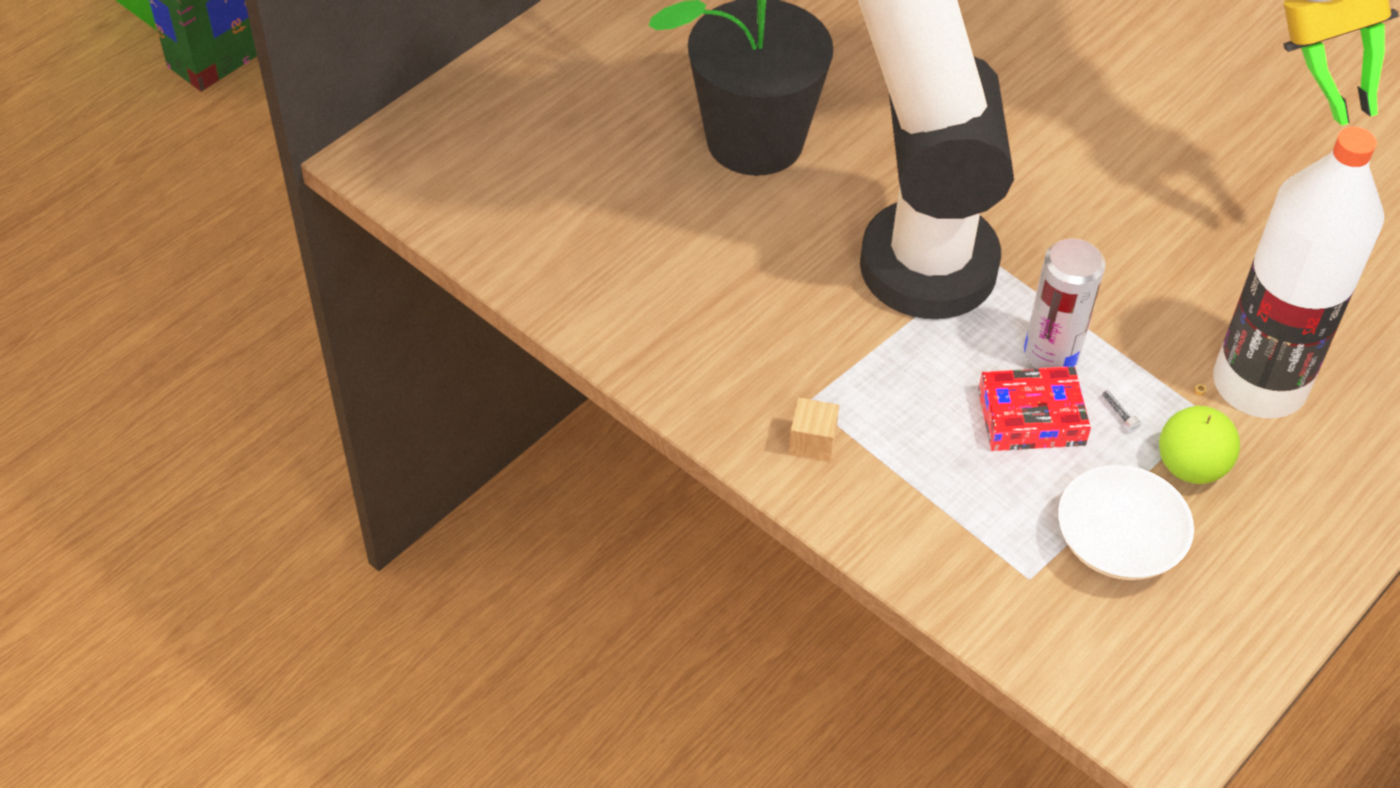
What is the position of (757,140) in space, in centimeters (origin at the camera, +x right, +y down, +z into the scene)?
(5.6, -24.8, 188.3)

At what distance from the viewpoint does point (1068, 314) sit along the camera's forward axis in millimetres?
1715

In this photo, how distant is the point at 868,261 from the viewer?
182.4 centimetres

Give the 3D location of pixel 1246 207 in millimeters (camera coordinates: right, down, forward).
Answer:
(545, -186, 1921)

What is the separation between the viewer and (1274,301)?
164.9cm

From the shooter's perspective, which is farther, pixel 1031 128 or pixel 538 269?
pixel 1031 128

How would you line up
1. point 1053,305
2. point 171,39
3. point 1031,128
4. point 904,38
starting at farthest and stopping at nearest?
point 171,39 → point 1031,128 → point 1053,305 → point 904,38

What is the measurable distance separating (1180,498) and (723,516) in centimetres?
100.3

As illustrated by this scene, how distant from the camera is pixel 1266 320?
1.670 m

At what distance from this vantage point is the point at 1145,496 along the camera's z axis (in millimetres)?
1683

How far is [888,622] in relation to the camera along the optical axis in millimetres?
1648

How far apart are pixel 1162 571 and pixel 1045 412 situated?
0.188m

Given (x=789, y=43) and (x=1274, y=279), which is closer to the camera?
(x=1274, y=279)

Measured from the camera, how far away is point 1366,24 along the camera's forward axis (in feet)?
5.436

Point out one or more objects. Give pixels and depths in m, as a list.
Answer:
- cube [813,429]: 1.695 m
- bottle [1301,280]: 1.615 m

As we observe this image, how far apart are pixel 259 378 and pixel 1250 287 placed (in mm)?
1515

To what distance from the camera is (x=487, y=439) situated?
2.546 metres

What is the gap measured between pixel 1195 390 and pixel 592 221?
0.598 m
